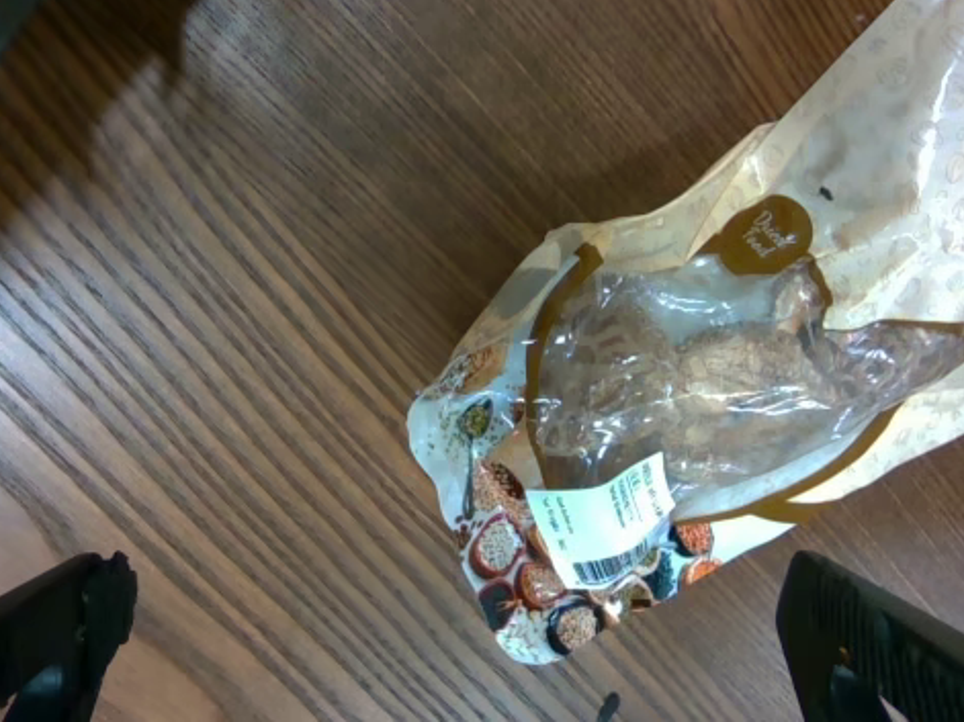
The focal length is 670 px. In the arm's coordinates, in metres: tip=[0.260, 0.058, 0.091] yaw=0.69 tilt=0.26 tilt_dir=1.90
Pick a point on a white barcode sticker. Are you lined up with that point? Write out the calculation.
White barcode sticker: at (596, 520)
Where the gripper would land: (421, 433)
Gap right in the image ≈ 0.048 m
Gap up in the image ≈ -0.029 m
Image right, in the arm's axes = (cos(yaw), sin(yaw)) = (cos(0.69), sin(0.69)) = (0.771, 0.637)
Image up, in the arm's axes = (-sin(yaw), cos(yaw)) = (-0.637, 0.771)
Move = gap right * image right + gap up * image up = 0.048 * (0.771, 0.637) + (-0.029) * (-0.637, 0.771) = (0.055, 0.008) m
New position = tip + move = (0.260, 0.058) + (0.055, 0.008) = (0.315, 0.066) m
Distance to move = sqrt(0.055^2 + 0.008^2) = 0.056 m
Lined up (within 0.02 m)? 0.056 >= 0.02, so no
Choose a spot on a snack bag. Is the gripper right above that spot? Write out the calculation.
Snack bag: at (737, 344)
Where the gripper would land: (421, 433)
Gap right in the image ≈ 0.080 m
Gap up in the image ≈ 0.021 m
Image right, in the arm's axes = (cos(yaw), sin(yaw)) = (cos(0.69), sin(0.69)) = (0.771, 0.637)
Image up, in the arm's axes = (-sin(yaw), cos(yaw)) = (-0.637, 0.771)
Move = gap right * image right + gap up * image up = 0.080 * (0.771, 0.637) + 0.021 * (-0.637, 0.771) = (0.048, 0.067) m
New position = tip + move = (0.260, 0.058) + (0.048, 0.067) = (0.308, 0.125) m
Distance to move = sqrt(0.048^2 + 0.067^2) = 0.082 m
Lined up (within 0.02 m)? 0.082 >= 0.02, so no
